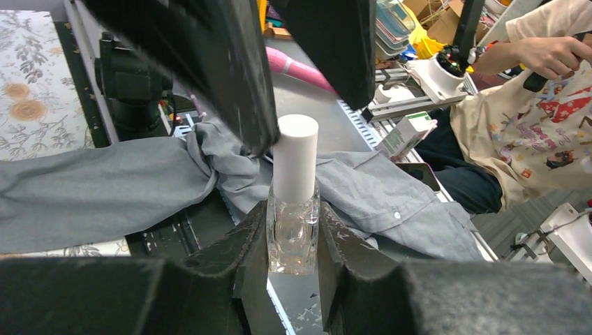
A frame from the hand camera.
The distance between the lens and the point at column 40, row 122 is 42 cm.
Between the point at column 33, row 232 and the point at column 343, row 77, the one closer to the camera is the point at column 343, row 77.
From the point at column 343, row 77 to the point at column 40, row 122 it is 49 cm.
